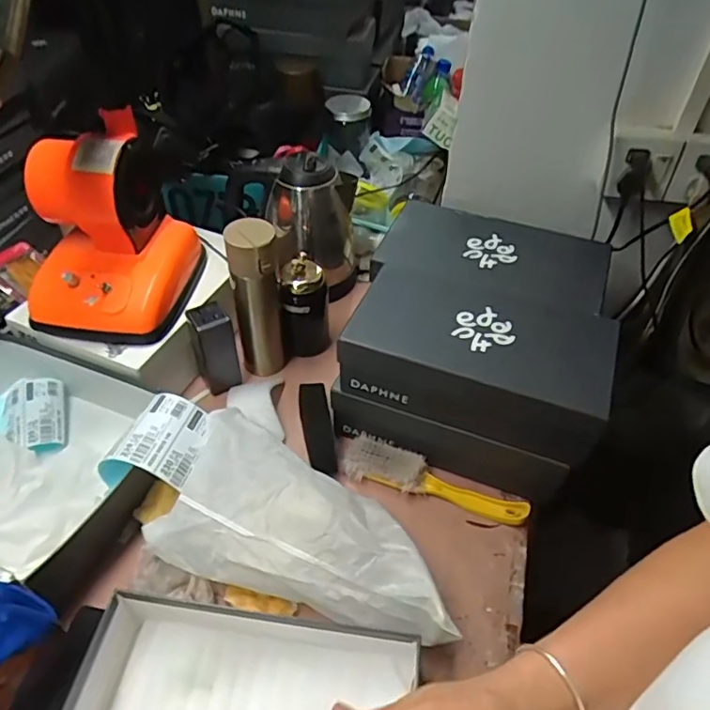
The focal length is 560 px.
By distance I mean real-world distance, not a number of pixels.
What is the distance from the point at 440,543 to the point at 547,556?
33.21 inches

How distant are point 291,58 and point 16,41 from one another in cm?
65.1

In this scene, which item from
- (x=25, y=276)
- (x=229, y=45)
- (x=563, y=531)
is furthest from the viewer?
(x=563, y=531)

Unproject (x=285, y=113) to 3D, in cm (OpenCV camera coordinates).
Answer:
(-13.3, -46.0, 106.5)

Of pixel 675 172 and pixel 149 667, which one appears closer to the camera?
pixel 149 667

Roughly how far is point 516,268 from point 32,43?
1.161 meters

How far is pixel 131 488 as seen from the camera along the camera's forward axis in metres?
0.648

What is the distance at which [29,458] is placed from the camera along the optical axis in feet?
2.231

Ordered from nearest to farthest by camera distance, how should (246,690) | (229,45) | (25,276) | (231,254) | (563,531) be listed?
(246,690) → (231,254) → (25,276) → (229,45) → (563,531)

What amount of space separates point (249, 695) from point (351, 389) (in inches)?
13.28

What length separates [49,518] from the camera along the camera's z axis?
611mm

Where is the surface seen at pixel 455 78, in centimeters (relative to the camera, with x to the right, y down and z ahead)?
(20.5, -56.7, 114.8)

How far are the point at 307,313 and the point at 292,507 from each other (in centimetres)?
30.2

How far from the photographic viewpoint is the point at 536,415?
23.57 inches

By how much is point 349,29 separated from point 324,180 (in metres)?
0.428

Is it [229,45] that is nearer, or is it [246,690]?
[246,690]

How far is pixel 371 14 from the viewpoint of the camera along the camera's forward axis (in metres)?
1.171

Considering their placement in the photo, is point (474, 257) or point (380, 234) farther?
point (380, 234)

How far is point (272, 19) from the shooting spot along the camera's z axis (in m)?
1.049

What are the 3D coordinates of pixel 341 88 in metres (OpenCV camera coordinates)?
(-0.027, -0.522, 1.098)

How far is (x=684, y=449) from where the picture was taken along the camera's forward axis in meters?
1.106

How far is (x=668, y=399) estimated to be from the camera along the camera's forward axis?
1002mm

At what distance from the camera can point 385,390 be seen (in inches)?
26.29
